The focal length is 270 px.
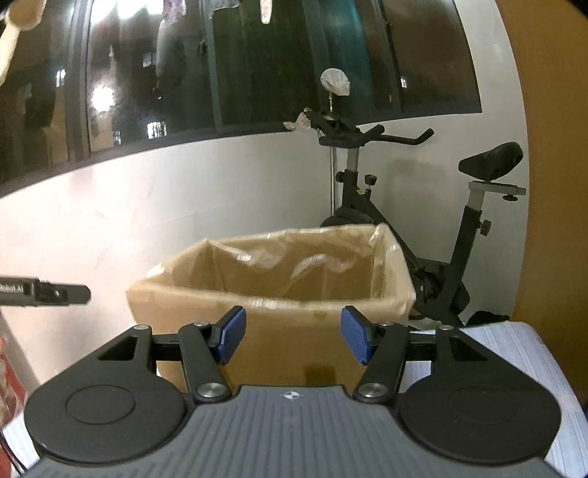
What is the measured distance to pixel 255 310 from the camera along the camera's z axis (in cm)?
22.2

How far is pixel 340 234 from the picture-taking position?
1.271 ft

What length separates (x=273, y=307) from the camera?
21.9cm

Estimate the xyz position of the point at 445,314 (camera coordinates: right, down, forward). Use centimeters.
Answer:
(61.7, 27.6, 96.2)

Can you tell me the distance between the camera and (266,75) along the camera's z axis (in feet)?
4.757

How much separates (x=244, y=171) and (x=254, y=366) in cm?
120.6

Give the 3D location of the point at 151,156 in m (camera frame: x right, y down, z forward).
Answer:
(-0.620, -0.394, 1.071)

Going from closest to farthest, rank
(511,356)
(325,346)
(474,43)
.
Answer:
1. (325,346)
2. (511,356)
3. (474,43)

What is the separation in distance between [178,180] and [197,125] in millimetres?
367

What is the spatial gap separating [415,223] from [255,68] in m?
1.270

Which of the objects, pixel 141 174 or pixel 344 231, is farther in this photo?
pixel 141 174

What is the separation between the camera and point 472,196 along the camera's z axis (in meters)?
0.758

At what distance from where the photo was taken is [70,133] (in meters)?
0.932

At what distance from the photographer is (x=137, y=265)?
110.6 centimetres

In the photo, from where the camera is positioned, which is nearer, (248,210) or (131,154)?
(131,154)

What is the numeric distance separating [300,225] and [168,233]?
72.7 centimetres

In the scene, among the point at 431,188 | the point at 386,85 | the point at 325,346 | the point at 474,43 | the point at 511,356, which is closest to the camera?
the point at 325,346

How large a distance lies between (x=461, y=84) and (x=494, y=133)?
28.8cm

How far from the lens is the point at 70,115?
91.1cm

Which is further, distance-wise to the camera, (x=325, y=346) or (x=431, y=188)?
(x=431, y=188)

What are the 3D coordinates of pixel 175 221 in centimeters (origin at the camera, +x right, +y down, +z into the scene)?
(-52.6, -11.0, 118.1)

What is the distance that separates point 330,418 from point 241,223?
53.21 inches

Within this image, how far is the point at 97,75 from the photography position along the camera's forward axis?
0.944m
